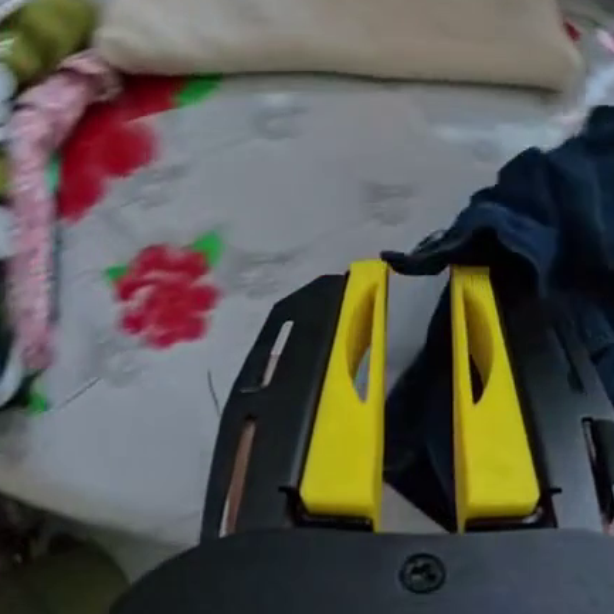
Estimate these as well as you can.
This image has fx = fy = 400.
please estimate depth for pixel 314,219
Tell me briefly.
Looks like 11.2 inches.

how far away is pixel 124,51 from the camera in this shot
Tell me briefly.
It's roughly 11.1 inches from the lens.

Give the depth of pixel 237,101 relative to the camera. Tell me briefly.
The depth is 12.3 inches.

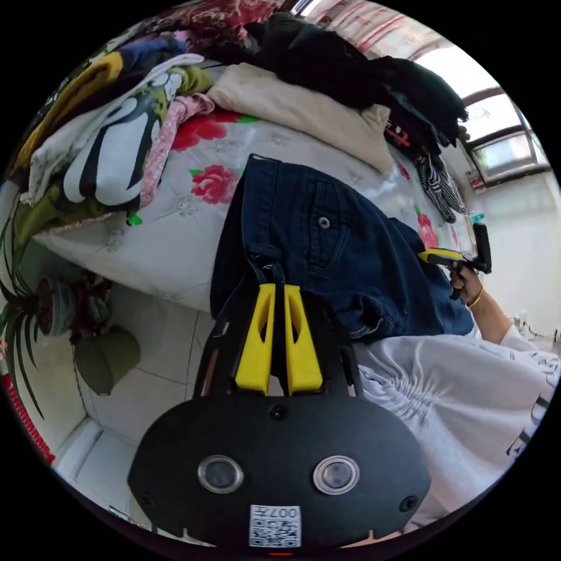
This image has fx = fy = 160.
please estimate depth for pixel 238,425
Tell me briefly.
Looks like 1.6 inches.

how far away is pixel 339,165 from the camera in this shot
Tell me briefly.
It's roughly 11.0 inches from the lens.

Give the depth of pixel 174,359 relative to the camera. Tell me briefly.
The depth is 30.6 inches.

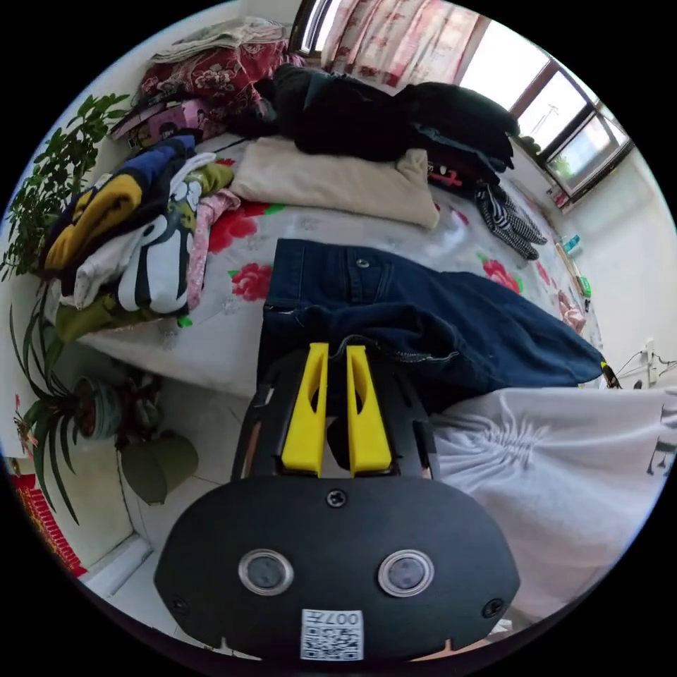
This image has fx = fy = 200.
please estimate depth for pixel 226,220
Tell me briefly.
Looks like 11.9 inches.

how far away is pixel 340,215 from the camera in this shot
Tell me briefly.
It's roughly 14.1 inches from the lens.

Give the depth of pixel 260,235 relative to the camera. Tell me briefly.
The depth is 12.2 inches.

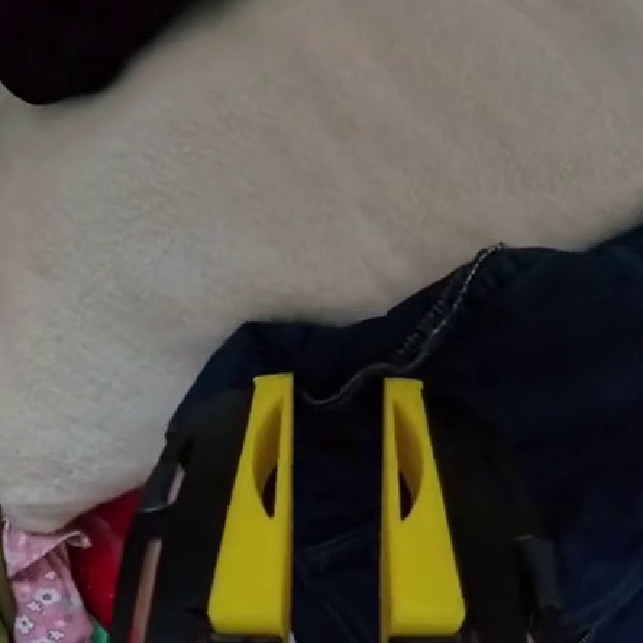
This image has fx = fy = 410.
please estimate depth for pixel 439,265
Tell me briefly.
Looks like 6.6 inches.

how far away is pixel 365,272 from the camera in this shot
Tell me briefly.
It's roughly 6.6 inches from the lens.

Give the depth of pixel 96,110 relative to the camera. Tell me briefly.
The depth is 7.2 inches.

